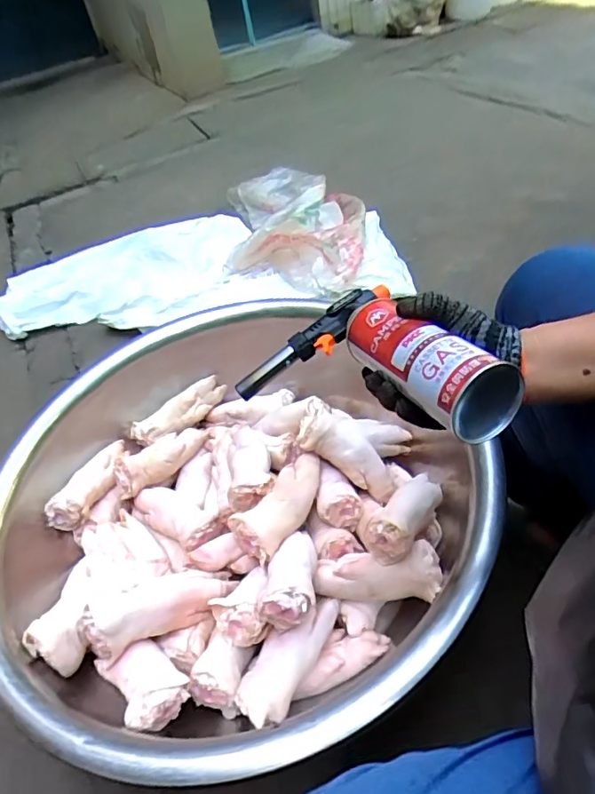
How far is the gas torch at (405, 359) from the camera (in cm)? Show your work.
Edge pixels: (261, 364), (516, 415)
Real size ≈ 23.1 cm
Size in pixels = √((516 − 261)² + (415 − 364)²) = 260 px
Focal length ≈ 520 px
Depth = focal length × real size / size in pixels = 520 × 23.1 / 260 = 46.2 cm
